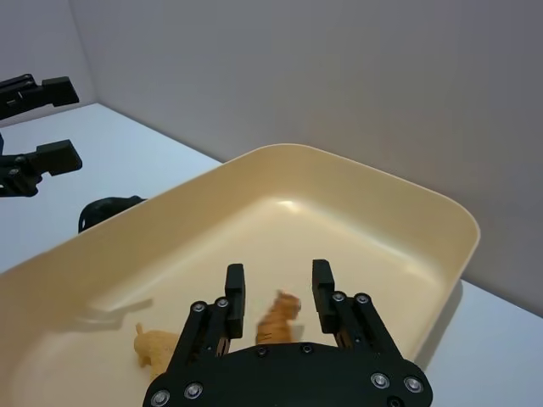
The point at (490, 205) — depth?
About 29.1 cm
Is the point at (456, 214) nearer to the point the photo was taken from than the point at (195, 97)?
Yep
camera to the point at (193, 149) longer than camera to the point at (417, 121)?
Yep
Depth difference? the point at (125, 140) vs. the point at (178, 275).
About 23.9 cm
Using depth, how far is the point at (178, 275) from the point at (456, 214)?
About 27.2 cm
